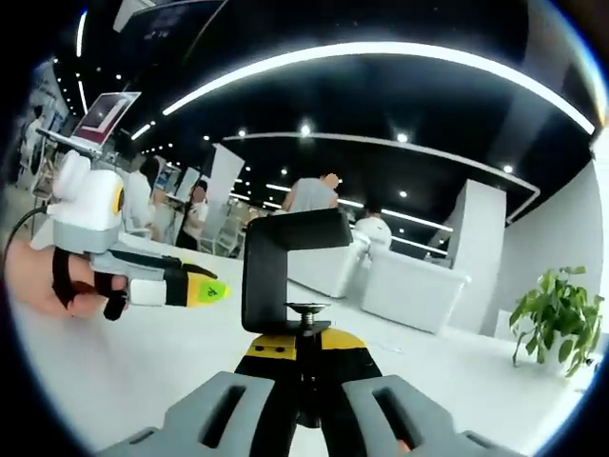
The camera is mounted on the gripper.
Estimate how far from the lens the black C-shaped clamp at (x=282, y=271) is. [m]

about 0.126 m

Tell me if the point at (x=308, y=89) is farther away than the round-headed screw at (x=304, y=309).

yes

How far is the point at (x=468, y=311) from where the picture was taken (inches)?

about 74.7 in

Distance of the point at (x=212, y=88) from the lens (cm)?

about 220.9 cm

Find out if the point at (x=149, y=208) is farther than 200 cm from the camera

no

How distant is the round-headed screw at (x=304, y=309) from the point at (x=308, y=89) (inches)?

about 123.4 in

